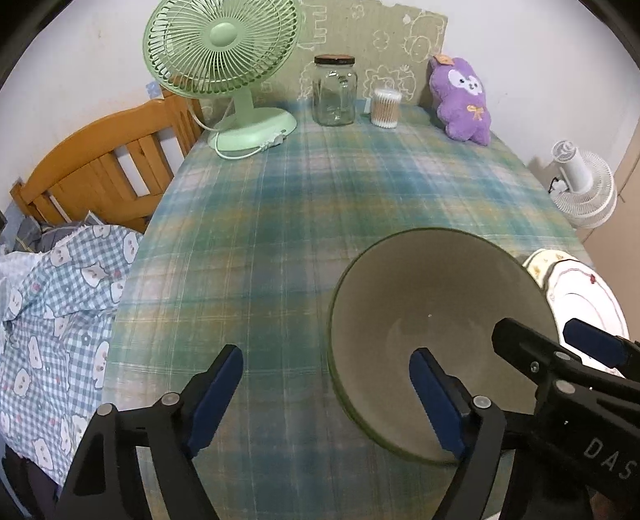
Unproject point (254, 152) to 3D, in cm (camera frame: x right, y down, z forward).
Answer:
(-10.6, -17.4, 37.3)

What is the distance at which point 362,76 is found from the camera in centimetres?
46.0

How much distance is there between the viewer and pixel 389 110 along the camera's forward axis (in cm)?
40.9

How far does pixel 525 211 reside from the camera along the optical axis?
30.5 cm

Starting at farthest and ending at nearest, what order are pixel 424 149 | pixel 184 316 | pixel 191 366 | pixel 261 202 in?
pixel 424 149 → pixel 261 202 → pixel 184 316 → pixel 191 366

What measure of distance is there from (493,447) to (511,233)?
1.077 feet

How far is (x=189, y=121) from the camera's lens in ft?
1.539

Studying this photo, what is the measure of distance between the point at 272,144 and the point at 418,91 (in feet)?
1.297

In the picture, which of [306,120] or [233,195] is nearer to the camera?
[233,195]

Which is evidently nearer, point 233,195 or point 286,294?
point 286,294

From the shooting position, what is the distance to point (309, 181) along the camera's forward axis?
32.8 centimetres

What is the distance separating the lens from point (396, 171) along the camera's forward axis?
13.52 inches

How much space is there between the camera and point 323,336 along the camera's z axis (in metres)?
0.203

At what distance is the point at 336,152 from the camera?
0.374 meters

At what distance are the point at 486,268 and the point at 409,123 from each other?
0.453 m

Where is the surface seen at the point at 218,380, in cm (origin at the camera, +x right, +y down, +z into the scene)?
(-3.7, 4.3, 7.9)

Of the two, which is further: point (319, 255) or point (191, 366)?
point (319, 255)

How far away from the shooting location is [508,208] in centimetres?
30.5

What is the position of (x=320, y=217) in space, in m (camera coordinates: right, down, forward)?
(0.001, -0.048, 0.285)

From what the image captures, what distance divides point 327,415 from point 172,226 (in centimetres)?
28.1

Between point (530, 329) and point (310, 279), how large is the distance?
0.612 ft

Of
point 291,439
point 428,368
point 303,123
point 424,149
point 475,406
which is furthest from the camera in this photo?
point 303,123

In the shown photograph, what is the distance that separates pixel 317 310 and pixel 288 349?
42mm
